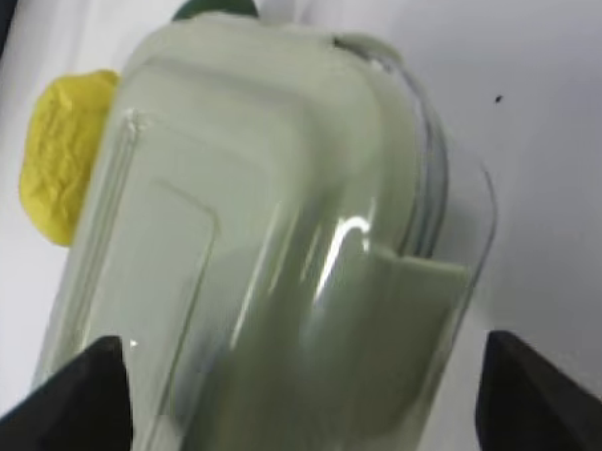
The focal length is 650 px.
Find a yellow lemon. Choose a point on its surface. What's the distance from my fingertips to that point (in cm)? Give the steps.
Where the fingertips would meet: pixel (299, 378), depth: about 12.1 cm
Yellow lemon: pixel (71, 112), depth: about 23.4 cm
Forward = object depth - fingertip depth = 23.4 - 12.1 = 11.3 cm
Right of the fingertips: about -8.3 cm
Down from the fingertips: about -7.2 cm
Total distance = sqrt(forward^2 + right^2 + down^2) = sqrt(11.3^2 + (-8.3)^2 + (-7.2)^2) = 15.8 cm
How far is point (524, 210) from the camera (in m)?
0.14
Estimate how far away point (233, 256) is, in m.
0.12
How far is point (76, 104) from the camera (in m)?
0.23
